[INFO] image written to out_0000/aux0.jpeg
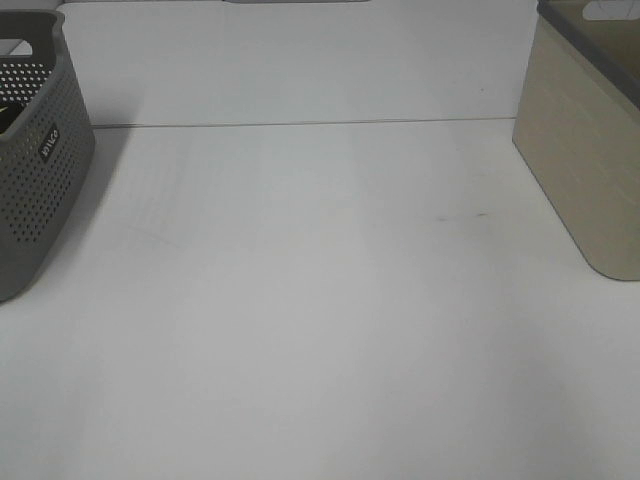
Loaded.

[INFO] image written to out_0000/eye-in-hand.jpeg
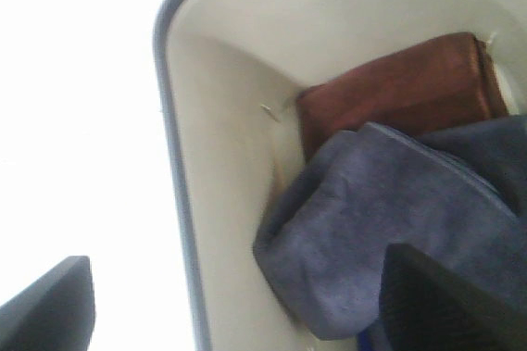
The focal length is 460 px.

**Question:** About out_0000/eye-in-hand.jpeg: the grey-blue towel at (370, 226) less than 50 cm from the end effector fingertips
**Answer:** Yes.

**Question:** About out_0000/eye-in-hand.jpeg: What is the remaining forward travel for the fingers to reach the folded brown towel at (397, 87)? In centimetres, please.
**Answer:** 30.0 cm.

